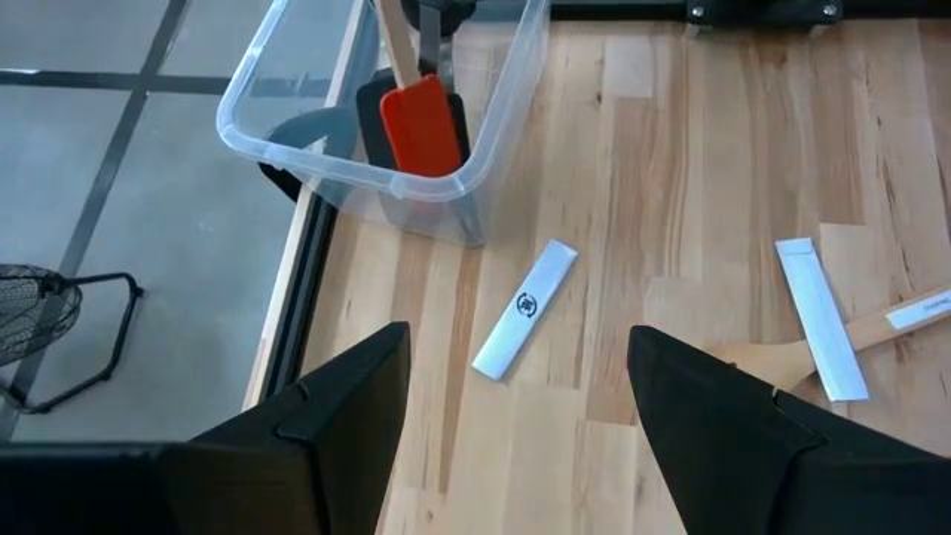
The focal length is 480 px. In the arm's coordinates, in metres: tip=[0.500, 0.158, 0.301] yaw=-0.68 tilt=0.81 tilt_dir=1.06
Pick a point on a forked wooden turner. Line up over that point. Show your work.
Forked wooden turner: pixel (780, 363)
Going straight down, the gripper lands at: (557, 456)
Error right in the image ≈ 0.165 m
Error up in the image ≈ 0.059 m
Image right, in the arm's axes = (cos(yaw), sin(yaw)) = (cos(-0.68), sin(-0.68)) = (0.778, -0.629)
Image up, in the arm's axes = (-sin(yaw), cos(yaw)) = (0.629, 0.778)
Move = error right * image right + error up * image up = 0.165 * (0.778, -0.629) + 0.059 * (0.629, 0.778) = (0.165, -0.058) m
Goal = tip + move = (0.500, 0.158) + (0.165, -0.058) = (0.665, 0.100) m
Length of the move = sqrt(0.165^2 + (-0.058)^2) = 0.175 m
Lined up before the move (within 0.02 m)? 0.175 >= 0.02, so no
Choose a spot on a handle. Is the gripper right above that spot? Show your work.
Handle: pixel (401, 43)
Going straight down, the gripper lands at: (557, 456)
Error right in the image ≈ -0.079 m
Error up in the image ≈ 0.239 m
Image right, in the arm's axes = (cos(yaw), sin(yaw)) = (cos(-0.68), sin(-0.68)) = (0.778, -0.629)
Image up, in the arm's axes = (-sin(yaw), cos(yaw)) = (0.629, 0.778)
Move = error right * image right + error up * image up = -0.079 * (0.778, -0.629) + 0.239 * (0.629, 0.778) = (0.089, 0.236) m
Goal = tip + move = (0.500, 0.158) + (0.089, 0.236) = (0.589, 0.394) m
Length of the move = sqrt(0.089^2 + 0.236^2) = 0.252 m
Lined up (within 0.02 m)? 0.252 >= 0.02, so no
